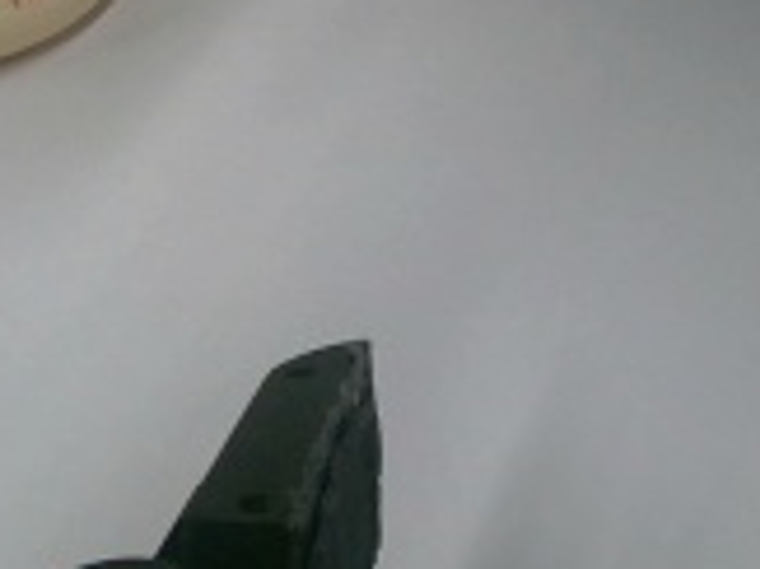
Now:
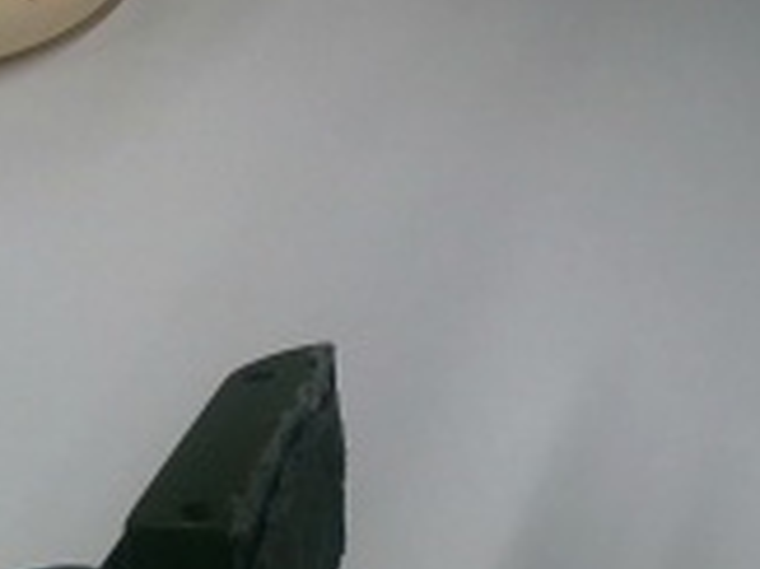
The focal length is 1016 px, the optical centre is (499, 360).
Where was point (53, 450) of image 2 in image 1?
[34, 455]
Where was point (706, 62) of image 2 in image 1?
[687, 79]
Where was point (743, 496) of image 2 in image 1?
[722, 506]
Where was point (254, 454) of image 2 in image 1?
on the gripper
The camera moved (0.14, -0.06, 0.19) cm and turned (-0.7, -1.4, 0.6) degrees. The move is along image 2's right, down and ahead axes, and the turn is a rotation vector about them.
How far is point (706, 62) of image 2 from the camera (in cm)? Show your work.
Match in image 1: (687, 79)
Lens distortion: small
With the camera's turn undone = (687, 79) rotated by (0.7, 1.4, -0.6) degrees = (710, 62)
Disparity in x = 710 - 706 = 4 px, too small to triangulate
Depth by eye ≈ 27.2 cm
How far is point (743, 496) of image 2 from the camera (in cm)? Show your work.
Match in image 1: (722, 506)
Lens distortion: small
With the camera's turn undone = (722, 506) rotated by (0.7, 1.4, -0.6) degrees = (749, 492)
Disparity in x = 749 - 743 = 6 px, too small to triangulate
Depth by eye ≈ 20.2 cm
